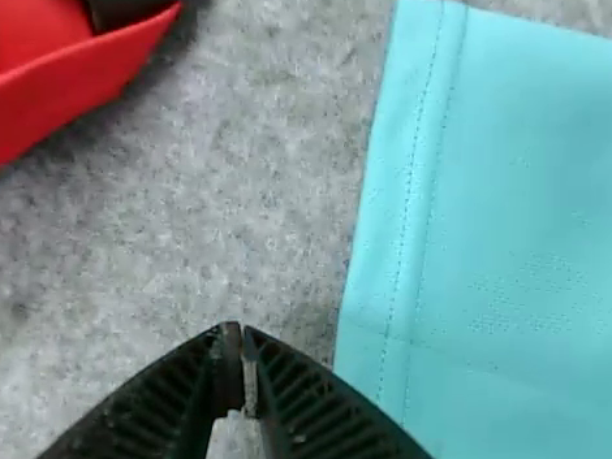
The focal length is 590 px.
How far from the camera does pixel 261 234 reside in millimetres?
162

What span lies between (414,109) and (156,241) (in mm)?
80

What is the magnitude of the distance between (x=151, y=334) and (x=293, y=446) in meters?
0.075

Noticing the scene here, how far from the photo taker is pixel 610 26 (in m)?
0.177

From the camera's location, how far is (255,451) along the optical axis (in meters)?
0.153

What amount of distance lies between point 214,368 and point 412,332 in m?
0.064

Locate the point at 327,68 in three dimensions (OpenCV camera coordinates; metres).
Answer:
(0.006, -0.045, 0.168)

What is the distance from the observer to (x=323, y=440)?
0.093m

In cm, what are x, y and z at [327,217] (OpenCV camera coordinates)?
(0.6, -0.3, 16.4)

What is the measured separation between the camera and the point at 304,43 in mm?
169

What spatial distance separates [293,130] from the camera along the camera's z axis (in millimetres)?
166

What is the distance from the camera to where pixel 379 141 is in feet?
0.547

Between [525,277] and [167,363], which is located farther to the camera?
[525,277]

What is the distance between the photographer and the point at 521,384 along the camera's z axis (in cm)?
16.0

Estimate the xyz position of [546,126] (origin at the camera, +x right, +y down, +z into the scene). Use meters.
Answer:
(0.066, -0.028, 0.171)

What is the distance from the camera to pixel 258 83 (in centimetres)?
16.7

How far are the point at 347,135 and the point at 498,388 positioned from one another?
79 mm

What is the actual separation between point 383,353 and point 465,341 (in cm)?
2.2

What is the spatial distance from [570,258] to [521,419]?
0.147 feet
